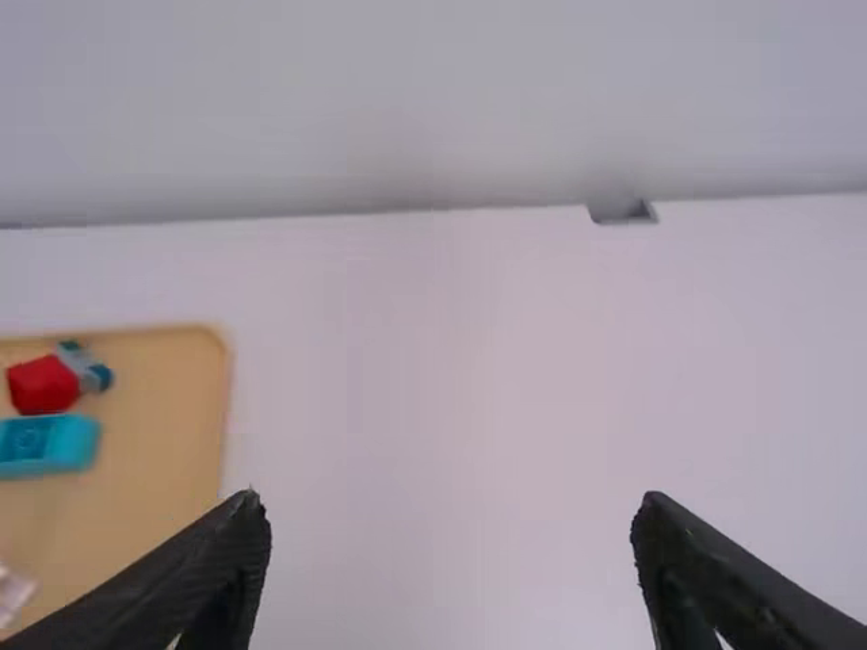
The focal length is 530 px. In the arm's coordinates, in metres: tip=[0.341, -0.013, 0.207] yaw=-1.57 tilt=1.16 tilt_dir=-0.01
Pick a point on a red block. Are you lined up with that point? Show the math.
Red block: at (45, 385)
Spot straight below the gripper: below the picture
Gap right in the picture ≈ -0.259 m
Gap up in the picture ≈ 0.159 m
Picture right, in the arm's axes = (cos(yaw), sin(yaw)) = (cos(-1.57), sin(-1.57)) = (0.001, -1.000)
Picture up, in the arm's axes = (-sin(yaw), cos(yaw)) = (1.000, 0.001)
Move = gap right * picture right + gap up * picture up = -0.259 * (0.001, -1.000) + 0.159 * (1.000, 0.001) = (0.159, 0.259) m
Target = tip + move = (0.341, -0.013) + (0.159, 0.259) = (0.500, 0.246) m
Length of the move = sqrt(0.159^2 + 0.259^2) = 0.304 m
Lined up (within 0.02 m)? 0.304 >= 0.02, so no
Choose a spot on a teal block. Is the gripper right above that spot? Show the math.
Teal block: at (49, 443)
Spot straight below the gripper: below the picture
Gap right in the picture ≈ -0.242 m
Gap up in the picture ≈ 0.120 m
Picture right, in the arm's axes = (cos(yaw), sin(yaw)) = (cos(-1.57), sin(-1.57)) = (0.001, -1.000)
Picture up, in the arm's axes = (-sin(yaw), cos(yaw)) = (1.000, 0.001)
Move = gap right * picture right + gap up * picture up = -0.242 * (0.001, -1.000) + 0.120 * (1.000, 0.001) = (0.120, 0.242) m
Target = tip + move = (0.341, -0.013) + (0.120, 0.242) = (0.461, 0.229) m
Length of the move = sqrt(0.120^2 + 0.242^2) = 0.270 m
Lined up (within 0.02 m)? 0.270 >= 0.02, so no
